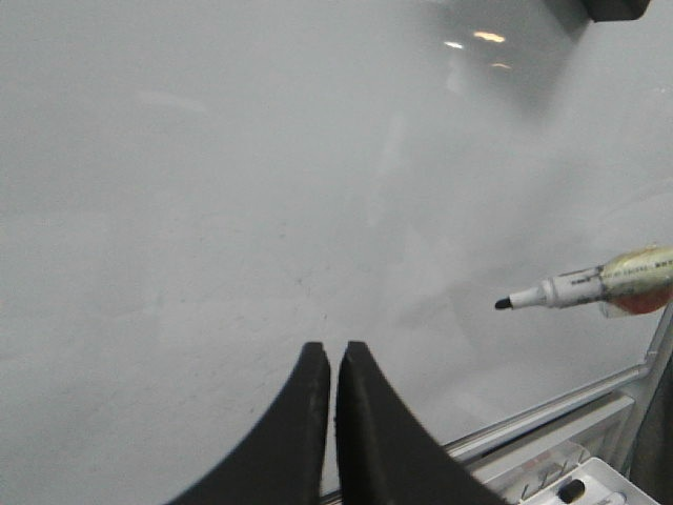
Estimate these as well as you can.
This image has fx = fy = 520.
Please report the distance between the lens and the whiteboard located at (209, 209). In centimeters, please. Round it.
17 centimeters
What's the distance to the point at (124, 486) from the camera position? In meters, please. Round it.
0.18 meters
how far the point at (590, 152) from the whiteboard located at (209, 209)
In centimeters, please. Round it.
25 centimeters
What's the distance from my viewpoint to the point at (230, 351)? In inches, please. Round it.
8 inches
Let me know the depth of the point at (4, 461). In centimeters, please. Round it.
15 centimeters
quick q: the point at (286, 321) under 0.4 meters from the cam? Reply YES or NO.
YES
